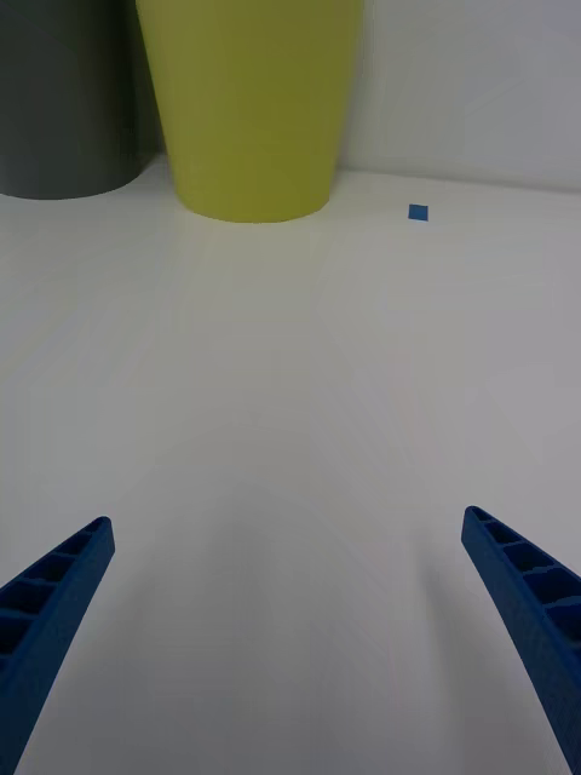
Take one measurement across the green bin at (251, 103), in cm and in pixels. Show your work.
True size: about 16.3 cm
Edge pixels: (159, 111), (345, 111)
Apparent size = 345 - 159 = 186 px
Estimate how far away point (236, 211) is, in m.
0.432
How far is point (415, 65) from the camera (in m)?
0.479
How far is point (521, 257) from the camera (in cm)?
41.3
